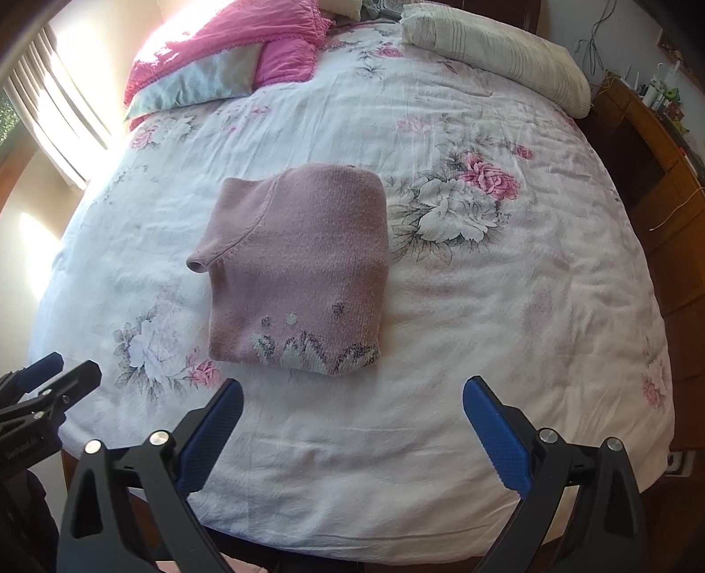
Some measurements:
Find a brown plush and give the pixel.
I'd need a view that shows the brown plush, and this one doesn't.
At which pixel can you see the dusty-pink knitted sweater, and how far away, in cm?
column 299, row 269, 29 cm
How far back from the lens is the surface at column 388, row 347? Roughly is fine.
Approximately 32 cm
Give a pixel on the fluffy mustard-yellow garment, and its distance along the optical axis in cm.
The camera can't see the fluffy mustard-yellow garment from here.
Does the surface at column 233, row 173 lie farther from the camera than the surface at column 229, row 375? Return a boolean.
True
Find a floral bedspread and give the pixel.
column 508, row 309
